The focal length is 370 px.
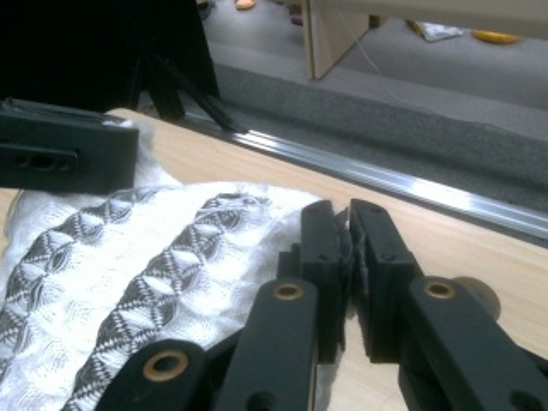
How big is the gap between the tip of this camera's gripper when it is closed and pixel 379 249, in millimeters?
32

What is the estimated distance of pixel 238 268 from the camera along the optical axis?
118 mm

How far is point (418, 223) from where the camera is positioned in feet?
1.177

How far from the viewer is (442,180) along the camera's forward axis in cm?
120.1

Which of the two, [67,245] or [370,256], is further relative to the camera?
[67,245]

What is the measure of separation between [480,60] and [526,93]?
0.302 metres

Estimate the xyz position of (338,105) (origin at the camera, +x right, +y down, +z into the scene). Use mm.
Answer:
(272, -420, 1542)

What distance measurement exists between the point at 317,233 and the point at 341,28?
1790 mm

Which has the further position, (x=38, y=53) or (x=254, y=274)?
(x=38, y=53)

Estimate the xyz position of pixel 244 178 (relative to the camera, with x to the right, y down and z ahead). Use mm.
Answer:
(-34, -31, 437)

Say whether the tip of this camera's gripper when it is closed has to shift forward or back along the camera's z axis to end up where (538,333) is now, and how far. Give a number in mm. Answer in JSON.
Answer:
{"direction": "forward", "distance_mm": 161}

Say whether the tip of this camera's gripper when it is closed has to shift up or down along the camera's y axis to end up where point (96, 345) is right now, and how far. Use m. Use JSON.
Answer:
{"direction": "down", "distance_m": 0.027}

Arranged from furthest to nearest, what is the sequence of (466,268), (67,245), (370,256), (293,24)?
(293,24), (466,268), (67,245), (370,256)

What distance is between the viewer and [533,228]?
3.259ft

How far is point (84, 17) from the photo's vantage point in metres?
1.177

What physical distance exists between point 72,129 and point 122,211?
3.3cm

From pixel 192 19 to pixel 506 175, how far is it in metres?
1.194

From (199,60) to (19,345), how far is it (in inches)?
57.96

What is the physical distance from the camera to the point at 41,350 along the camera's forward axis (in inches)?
3.88

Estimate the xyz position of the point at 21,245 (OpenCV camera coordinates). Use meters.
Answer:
(-0.082, 0.013, 0.127)

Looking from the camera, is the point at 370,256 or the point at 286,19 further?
the point at 286,19

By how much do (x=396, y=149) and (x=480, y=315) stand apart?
1.347 m

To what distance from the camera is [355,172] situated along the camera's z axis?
1.259 m

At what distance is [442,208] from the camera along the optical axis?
3.682 ft

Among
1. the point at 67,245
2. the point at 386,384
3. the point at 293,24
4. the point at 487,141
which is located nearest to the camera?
the point at 67,245

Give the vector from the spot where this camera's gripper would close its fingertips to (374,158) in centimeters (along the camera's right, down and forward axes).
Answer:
(34.4, -17.8, 120.4)

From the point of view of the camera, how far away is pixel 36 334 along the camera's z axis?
0.102 meters
